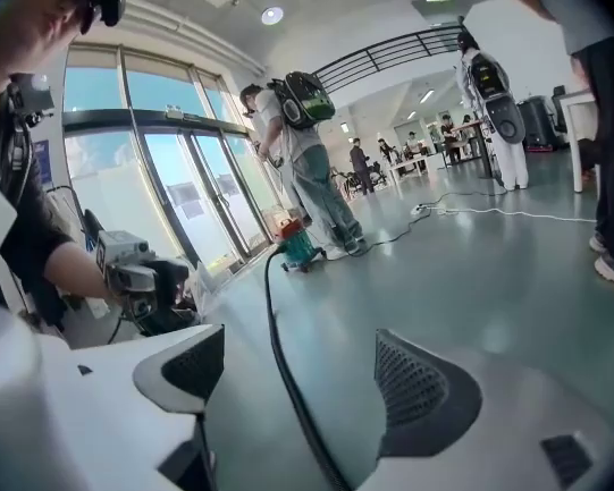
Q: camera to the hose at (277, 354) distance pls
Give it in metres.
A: I'd say 0.721 metres.
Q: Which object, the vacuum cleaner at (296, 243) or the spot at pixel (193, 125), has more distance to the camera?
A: The spot at pixel (193, 125) is deeper.
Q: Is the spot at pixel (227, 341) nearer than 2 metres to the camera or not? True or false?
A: True
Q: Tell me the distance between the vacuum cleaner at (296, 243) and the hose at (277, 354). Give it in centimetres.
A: Around 96.1 centimetres.
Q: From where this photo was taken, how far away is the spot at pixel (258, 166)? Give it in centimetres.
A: 366.2 centimetres or so.
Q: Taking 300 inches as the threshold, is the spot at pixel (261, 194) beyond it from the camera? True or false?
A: False
